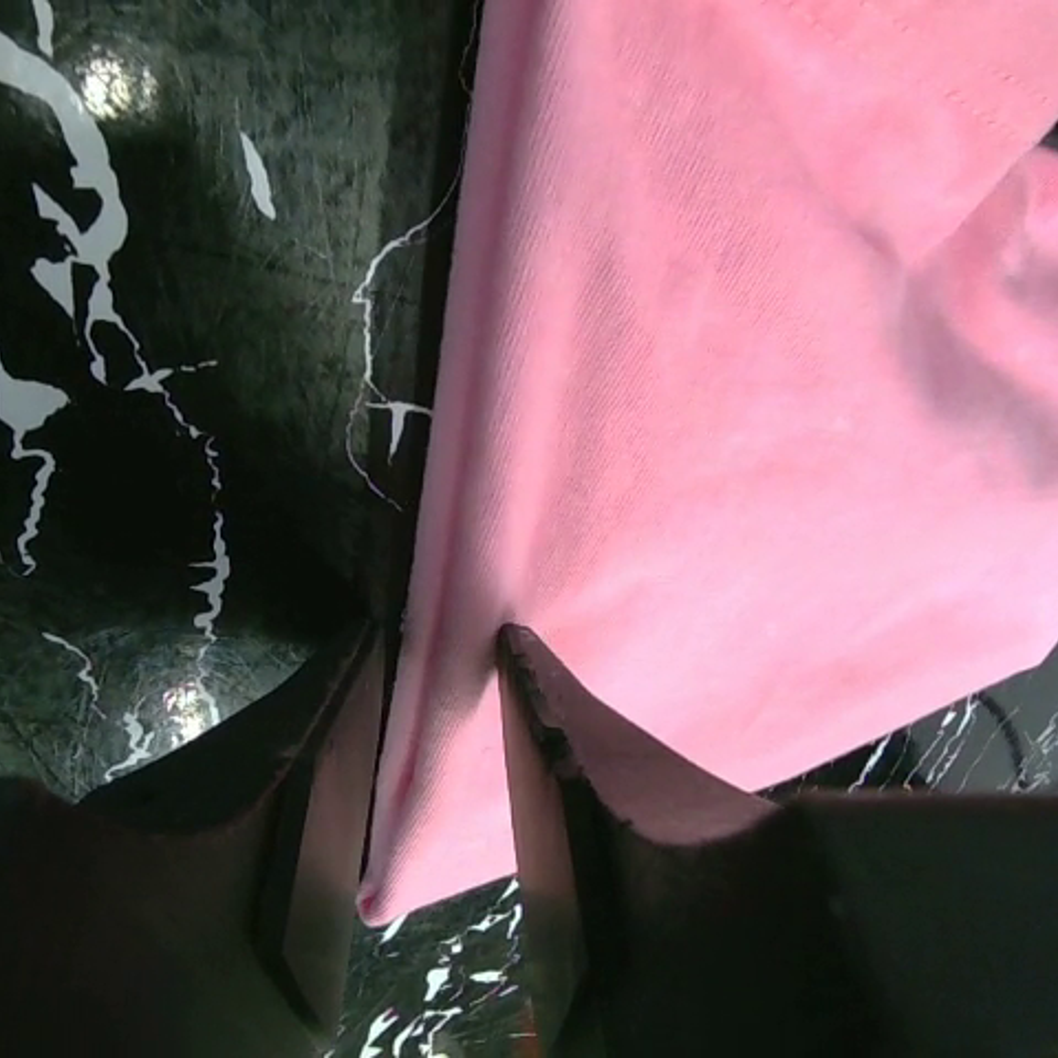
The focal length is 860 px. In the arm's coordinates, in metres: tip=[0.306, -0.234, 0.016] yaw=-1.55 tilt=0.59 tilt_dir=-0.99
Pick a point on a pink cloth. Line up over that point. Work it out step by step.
Pink cloth: pixel (790, 435)
Going straight down, the gripper lands at: (433, 648)
Gap right in the image ≈ 0.076 m
Gap up in the image ≈ 0.025 m
Image right, in the arm's axes = (cos(yaw), sin(yaw)) = (cos(-1.55), sin(-1.55)) = (0.021, -1.000)
Image up, in the arm's axes = (-sin(yaw), cos(yaw)) = (1.000, 0.021)
Move = gap right × image right + gap up × image up = 0.076 × (0.021, -1.000) + 0.025 × (1.000, 0.021) = (0.027, -0.075) m
Goal = tip + move = (0.306, -0.234) + (0.027, -0.075) = (0.333, -0.309) m
Distance to move = √(0.027² + (-0.075)²) = 0.080 m
Lined up before the move (within 0.02 m)? 0.080 ≥ 0.02, so no
